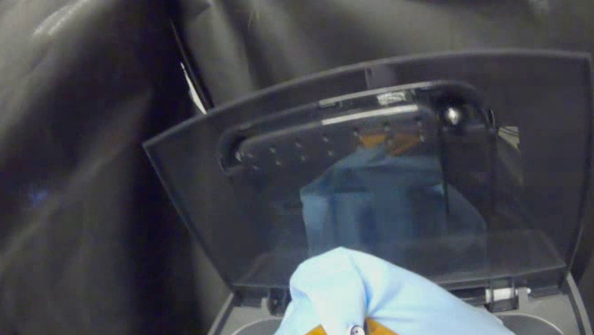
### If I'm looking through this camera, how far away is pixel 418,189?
7.5 in

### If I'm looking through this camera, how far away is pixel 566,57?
4.2 in

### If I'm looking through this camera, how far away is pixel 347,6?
13.6 in

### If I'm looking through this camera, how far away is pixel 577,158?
5.2 in

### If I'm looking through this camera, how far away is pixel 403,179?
7.4 in

